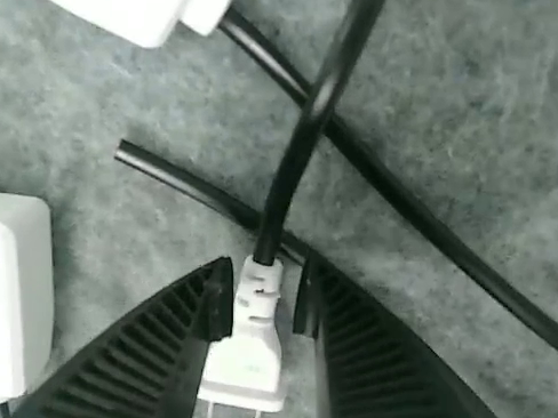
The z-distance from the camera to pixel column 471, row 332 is 0.137 m.
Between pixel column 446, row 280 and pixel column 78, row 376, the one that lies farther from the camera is pixel column 446, row 280.
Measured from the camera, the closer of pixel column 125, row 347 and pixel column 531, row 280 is pixel column 125, row 347.
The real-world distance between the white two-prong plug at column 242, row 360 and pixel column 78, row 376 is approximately 0.051 m.
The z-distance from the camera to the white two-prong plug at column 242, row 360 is 0.132 m.
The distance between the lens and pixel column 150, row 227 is 0.132 m.
